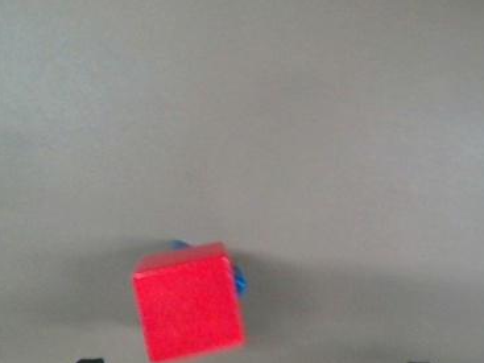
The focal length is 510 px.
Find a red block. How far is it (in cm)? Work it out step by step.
Location: (183, 287)
Edges: (138, 312), (235, 293)
Size in the image = √((235 - 138)² + (312 - 293)²) = 99 px
Physical size ≈ 4.9 cm
Distance from the camera = focal length × physical size / size in the image = 510 × 4.9 / 99 = 25.2 cm
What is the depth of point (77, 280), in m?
0.343
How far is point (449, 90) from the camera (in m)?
0.385
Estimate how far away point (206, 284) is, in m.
0.260
